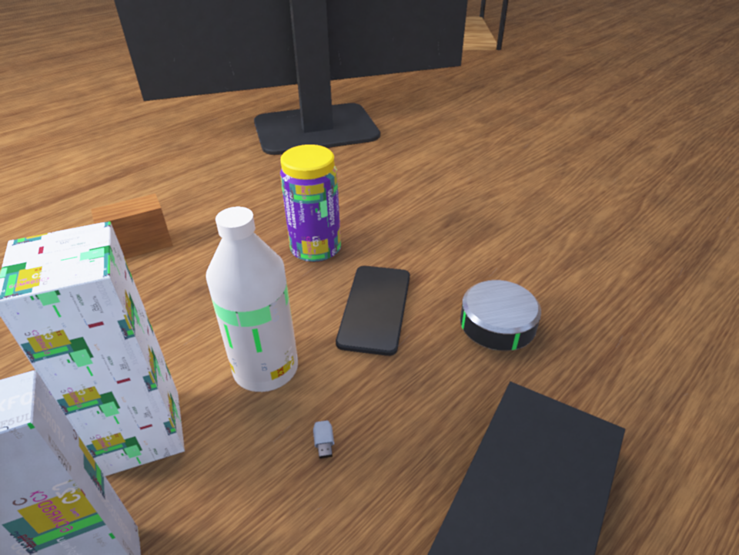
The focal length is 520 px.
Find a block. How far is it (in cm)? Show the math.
Location: (136, 224)
Edges: (124, 201), (139, 255)
Size in pixels = √((139 - 124)² + (255 - 201)²) = 56 px
Actual size ≈ 7.2 cm
Depth = focal length × actual size / size in pixels = 520 × 7.2 / 56 = 66.9 cm
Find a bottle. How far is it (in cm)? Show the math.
Location: (252, 304)
Edges: (214, 308), (287, 290)
Size in pixels = √((287 - 214)² + (308 - 290)²) = 75 px
Actual size ≈ 6.5 cm
Depth = focal length × actual size / size in pixels = 520 × 6.5 / 75 = 45.1 cm
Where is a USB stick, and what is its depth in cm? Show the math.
Location: (323, 438)
Edges: (321, 422), (326, 457)
Size in pixels = √((326 - 321)² + (457 - 422)²) = 35 px
Actual size ≈ 3.3 cm
Depth = focal length × actual size / size in pixels = 520 × 3.3 / 35 = 49.0 cm
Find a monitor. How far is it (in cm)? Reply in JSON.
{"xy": [289, 55], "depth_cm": 89.5}
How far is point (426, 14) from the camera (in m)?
0.918
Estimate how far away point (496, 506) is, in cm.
40.1
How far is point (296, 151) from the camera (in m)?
0.628
